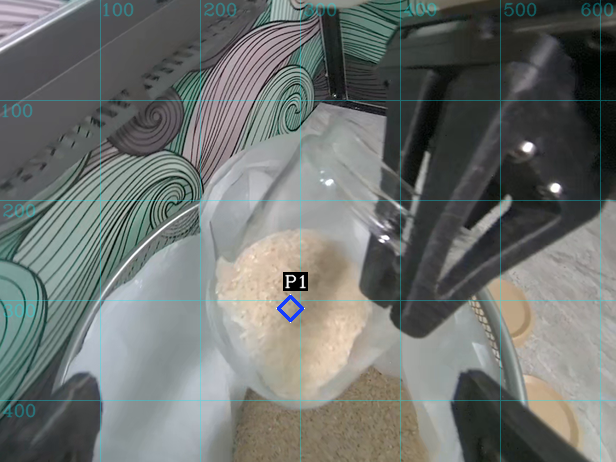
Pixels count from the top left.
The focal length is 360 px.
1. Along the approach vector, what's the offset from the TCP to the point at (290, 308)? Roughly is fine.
66 mm
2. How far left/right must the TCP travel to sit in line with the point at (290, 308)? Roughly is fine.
7 mm right
